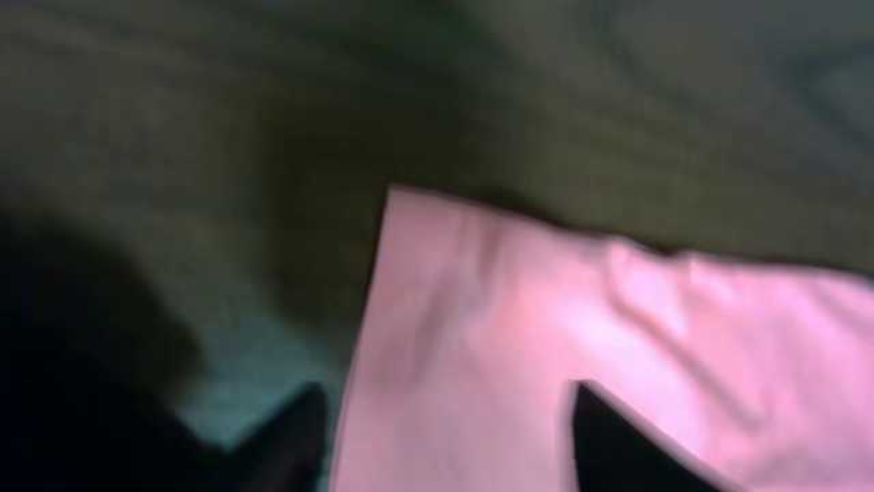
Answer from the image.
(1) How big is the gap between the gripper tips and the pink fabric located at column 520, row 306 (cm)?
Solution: 9.5
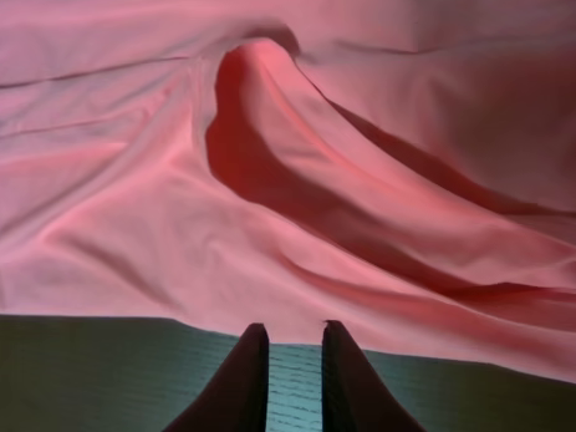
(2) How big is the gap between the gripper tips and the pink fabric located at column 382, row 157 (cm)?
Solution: 13.5
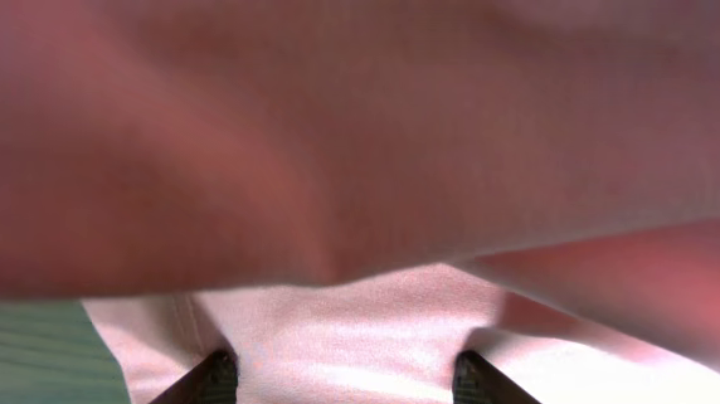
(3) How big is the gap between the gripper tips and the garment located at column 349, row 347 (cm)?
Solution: 0.7
